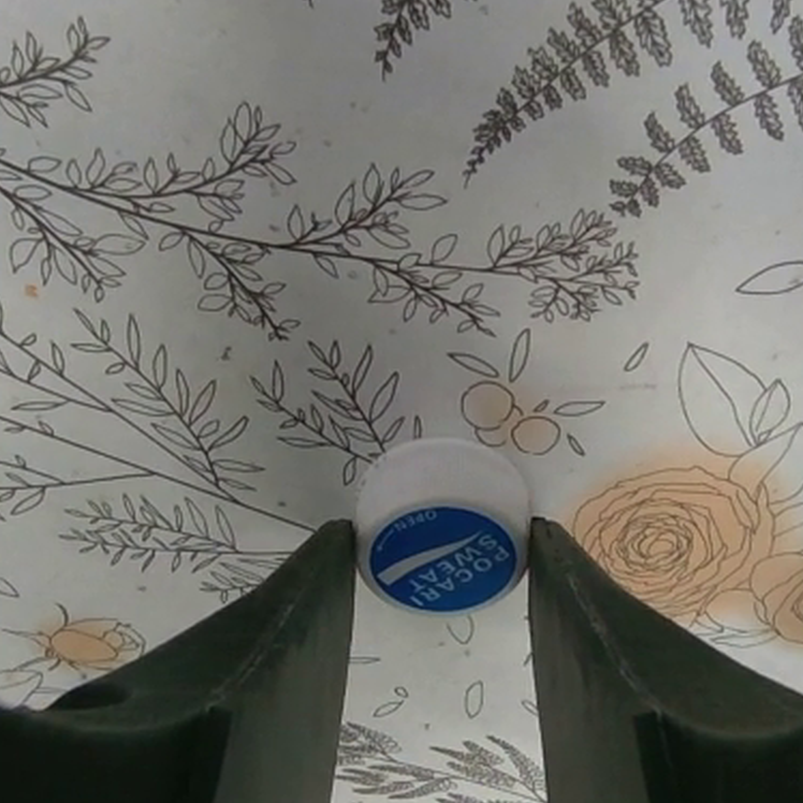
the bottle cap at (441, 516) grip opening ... 0.028 meters
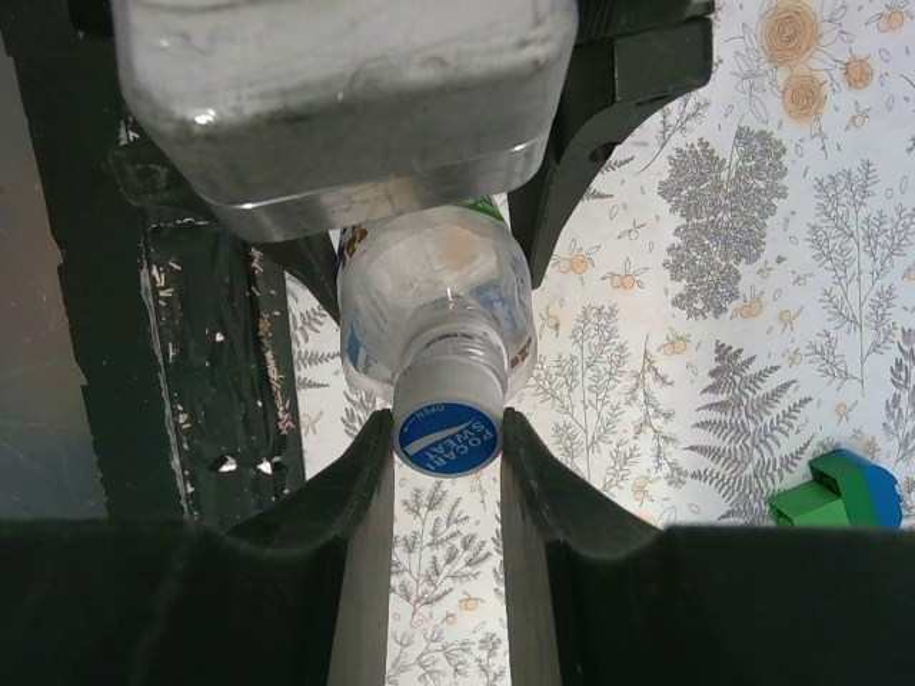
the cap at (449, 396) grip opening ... 0.026 meters
